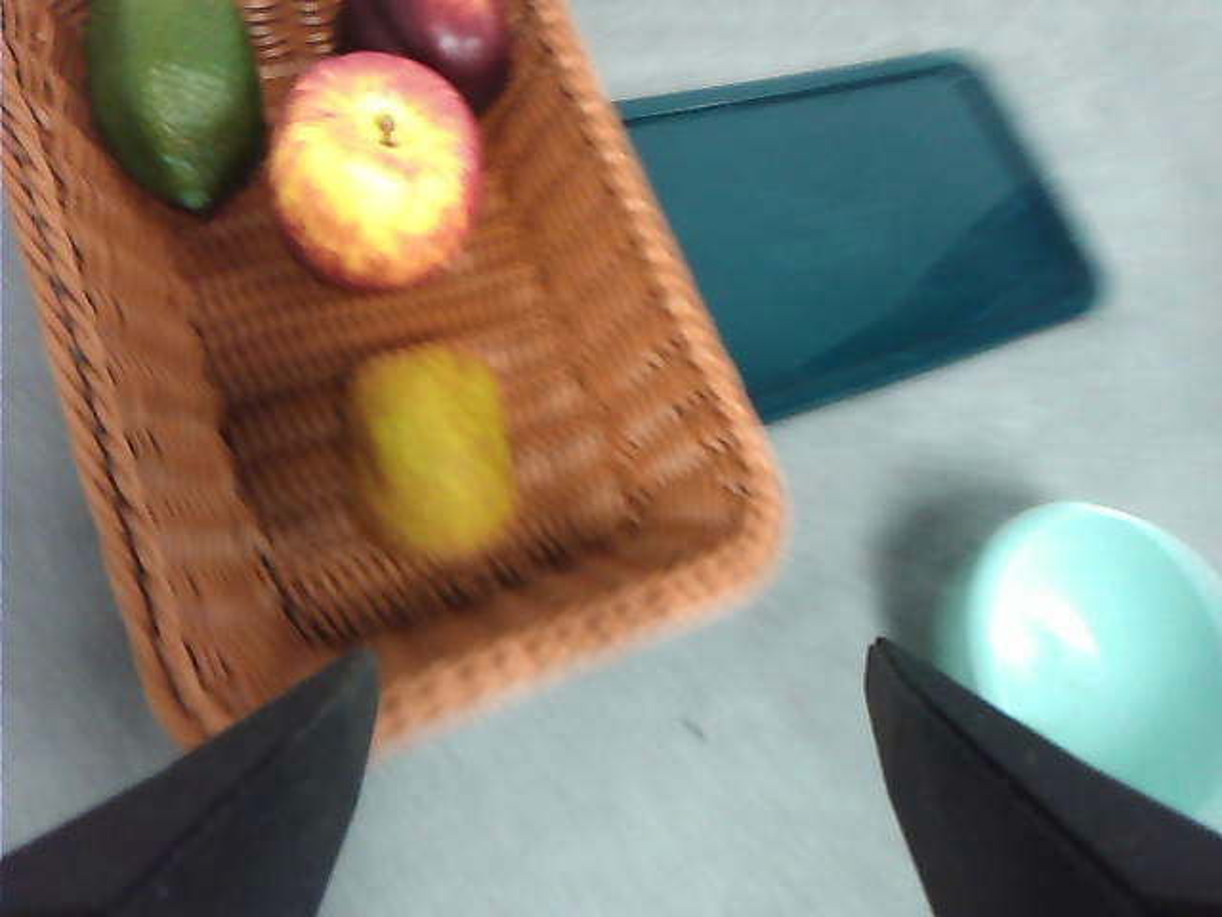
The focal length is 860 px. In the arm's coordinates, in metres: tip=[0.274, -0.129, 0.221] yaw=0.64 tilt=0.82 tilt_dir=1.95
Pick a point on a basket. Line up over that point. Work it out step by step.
Basket: at (201, 354)
Going straight down, the gripper lands at: (482, 778)
Gap right in the picture ≈ -0.108 m
Gap up in the picture ≈ 0.136 m
Picture right, in the arm's axes = (cos(yaw), sin(yaw)) = (cos(0.64), sin(0.64)) = (0.802, 0.597)
Picture up, in the arm's axes = (-sin(yaw), cos(yaw)) = (-0.597, 0.802)
Move = gap right × picture right + gap up × picture up = -0.108 × (0.802, 0.597) + 0.136 × (-0.597, 0.802) = (-0.168, 0.045) m
Target = tip + move = (0.274, -0.129) + (-0.168, 0.045) = (0.106, -0.084) m
Distance to move = √((-0.168)² + 0.045²) = 0.174 m
Lined up to begin with (within 0.02 m)? 0.174 ≥ 0.02, so no
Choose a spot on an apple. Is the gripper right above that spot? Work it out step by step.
Apple: at (375, 167)
Going straight down, the gripper lands at: (482, 778)
Gap right in the picture ≈ -0.054 m
Gap up in the picture ≈ 0.174 m
Picture right, in the arm's axes = (cos(yaw), sin(yaw)) = (cos(0.64), sin(0.64)) = (0.802, 0.597)
Picture up, in the arm's axes = (-sin(yaw), cos(yaw)) = (-0.597, 0.802)
Move = gap right × picture right + gap up × picture up = -0.054 × (0.802, 0.597) + 0.174 × (-0.597, 0.802) = (-0.147, 0.107) m
Target = tip + move = (0.274, -0.129) + (-0.147, 0.107) = (0.127, -0.022) m
Distance to move = √((-0.147)² + 0.107²) = 0.182 m
Lined up (within 0.02 m)? 0.182 ≥ 0.02, so no
